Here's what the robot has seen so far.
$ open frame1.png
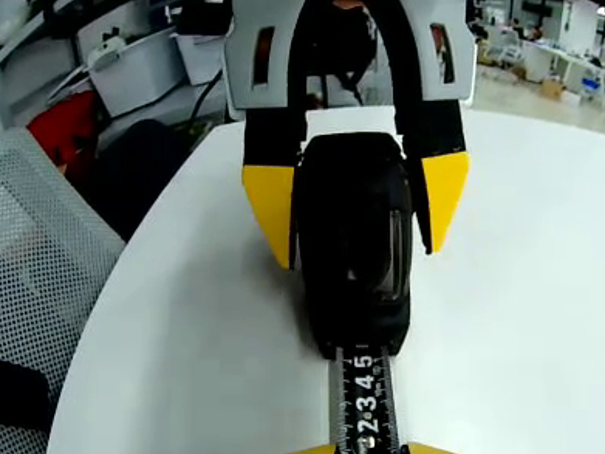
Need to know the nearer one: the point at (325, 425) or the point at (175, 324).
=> the point at (325, 425)
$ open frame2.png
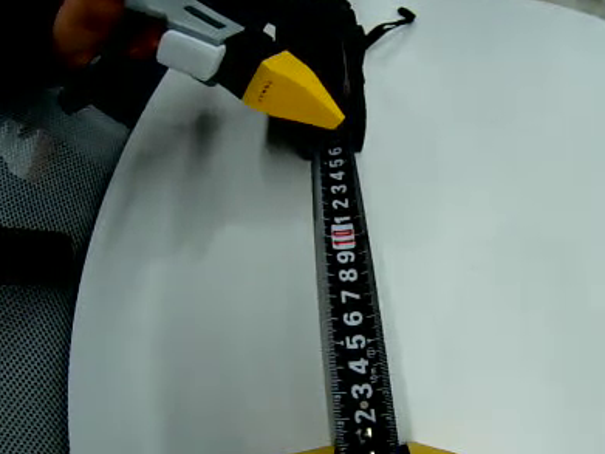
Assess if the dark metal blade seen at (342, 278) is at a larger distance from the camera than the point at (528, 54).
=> no
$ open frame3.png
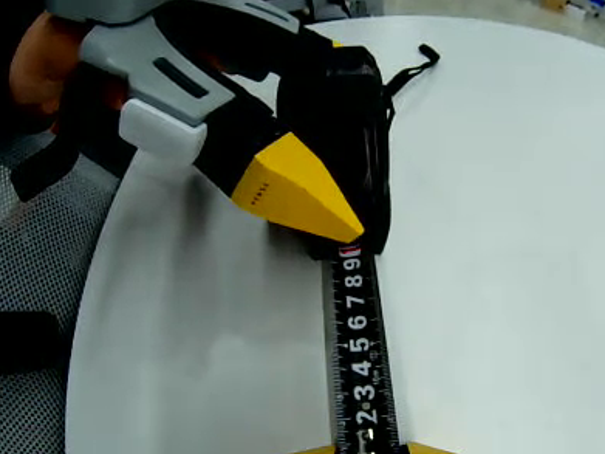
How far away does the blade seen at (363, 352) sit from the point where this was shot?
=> 115 millimeters
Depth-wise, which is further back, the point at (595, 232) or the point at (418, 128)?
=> the point at (418, 128)
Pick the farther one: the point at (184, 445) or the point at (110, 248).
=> the point at (110, 248)
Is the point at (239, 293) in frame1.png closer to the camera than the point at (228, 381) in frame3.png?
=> no
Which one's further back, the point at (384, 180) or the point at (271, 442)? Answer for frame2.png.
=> the point at (384, 180)
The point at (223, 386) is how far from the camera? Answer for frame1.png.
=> 147 millimeters
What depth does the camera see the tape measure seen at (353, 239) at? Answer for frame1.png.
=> 119 millimeters
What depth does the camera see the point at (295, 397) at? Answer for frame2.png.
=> 129 millimeters
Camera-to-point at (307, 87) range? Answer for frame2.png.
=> 152 millimeters
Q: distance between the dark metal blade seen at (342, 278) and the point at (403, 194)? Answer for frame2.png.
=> 67 millimeters
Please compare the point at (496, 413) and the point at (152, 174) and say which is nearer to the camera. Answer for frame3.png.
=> the point at (496, 413)
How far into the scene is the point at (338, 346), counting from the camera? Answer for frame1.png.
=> 141 millimeters
